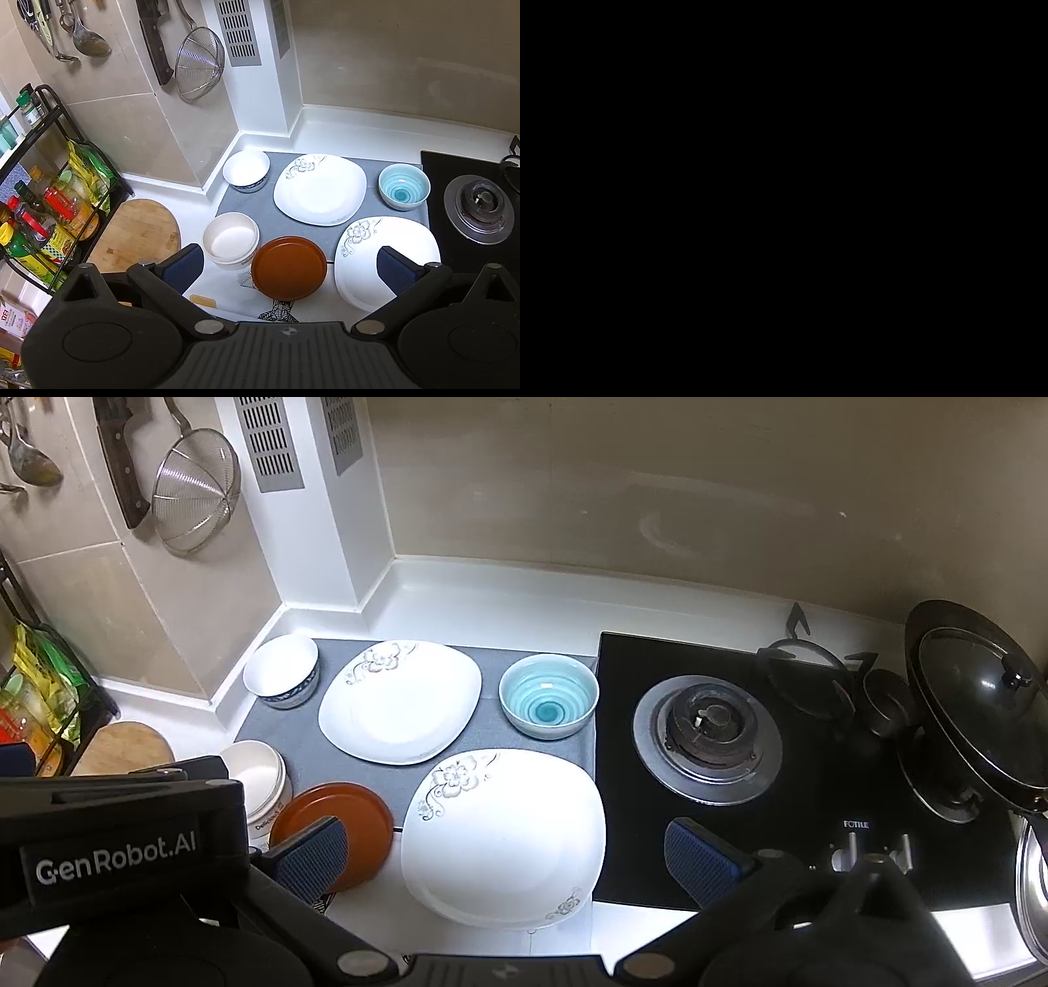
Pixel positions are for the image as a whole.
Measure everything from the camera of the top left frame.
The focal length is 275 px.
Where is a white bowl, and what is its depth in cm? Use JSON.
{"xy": [246, 171], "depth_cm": 66.2}
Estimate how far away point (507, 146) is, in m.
0.653
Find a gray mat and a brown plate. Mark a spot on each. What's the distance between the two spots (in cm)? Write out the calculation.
Gray mat: at (272, 220), depth ≈ 62.2 cm
Brown plate: at (288, 268), depth ≈ 52.9 cm
Gap across the image ≈ 9.3 cm
Depth gap = 62.2 − 52.9 = 9.3 cm
Total distance = √(gap across the image² + depth gap²) = √(9.3² + 9.3²) = 13.2 cm
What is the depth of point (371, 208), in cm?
60.5
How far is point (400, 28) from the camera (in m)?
0.554
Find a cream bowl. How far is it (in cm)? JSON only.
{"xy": [231, 241], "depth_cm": 58.3}
